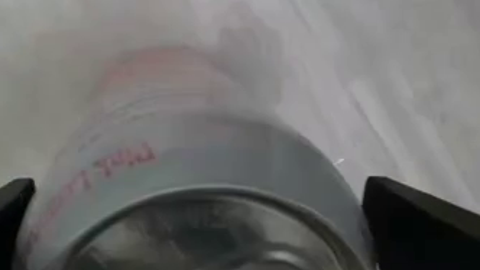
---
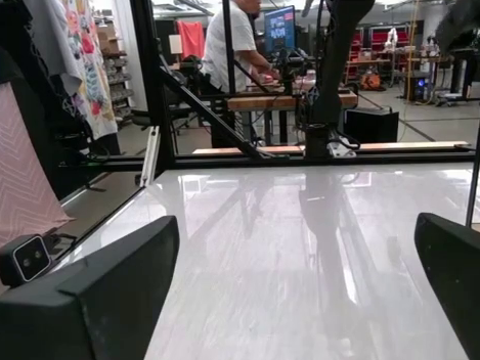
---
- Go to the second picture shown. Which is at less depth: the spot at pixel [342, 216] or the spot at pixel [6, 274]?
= spot at pixel [6, 274]
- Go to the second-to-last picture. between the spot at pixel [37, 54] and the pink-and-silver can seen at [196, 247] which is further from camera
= spot at pixel [37, 54]
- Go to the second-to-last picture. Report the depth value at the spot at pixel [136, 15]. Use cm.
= 17.2
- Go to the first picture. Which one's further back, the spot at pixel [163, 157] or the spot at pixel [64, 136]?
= spot at pixel [64, 136]
